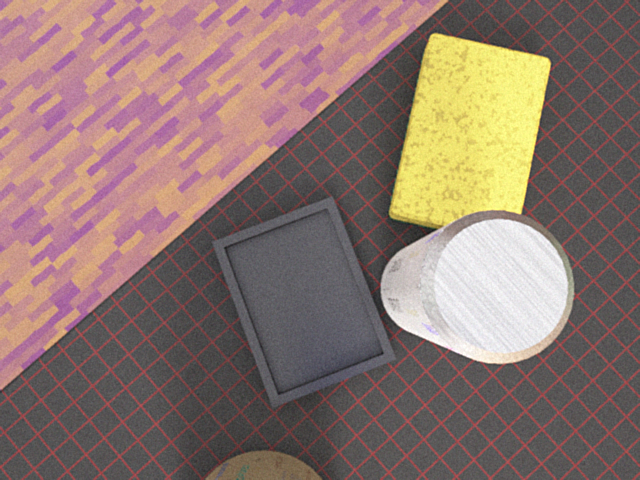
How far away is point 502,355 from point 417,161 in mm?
143

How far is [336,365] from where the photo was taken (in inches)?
12.23

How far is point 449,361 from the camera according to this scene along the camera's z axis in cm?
31.4

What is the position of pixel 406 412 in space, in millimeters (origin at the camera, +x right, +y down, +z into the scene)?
(49, 98, 311)

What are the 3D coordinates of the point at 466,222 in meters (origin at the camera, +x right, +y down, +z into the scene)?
(0.051, -0.006, 0.188)

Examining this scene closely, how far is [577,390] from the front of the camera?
31.2 cm

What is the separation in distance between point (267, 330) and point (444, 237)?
0.15 metres

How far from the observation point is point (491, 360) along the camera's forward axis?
0.607 feet

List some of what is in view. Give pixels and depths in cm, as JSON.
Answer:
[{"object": "sponge", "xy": [468, 132], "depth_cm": 30.2}]

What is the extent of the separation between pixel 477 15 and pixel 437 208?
0.425 feet

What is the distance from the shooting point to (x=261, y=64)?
1185 mm

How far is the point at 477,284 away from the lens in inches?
7.26

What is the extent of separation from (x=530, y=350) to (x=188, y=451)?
0.686ft

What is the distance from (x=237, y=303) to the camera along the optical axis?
1.005 ft

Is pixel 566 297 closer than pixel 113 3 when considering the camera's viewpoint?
Yes

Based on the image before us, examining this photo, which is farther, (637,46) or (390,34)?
(390,34)

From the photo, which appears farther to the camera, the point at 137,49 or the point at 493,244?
the point at 137,49

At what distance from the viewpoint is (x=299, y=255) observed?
1.039 feet
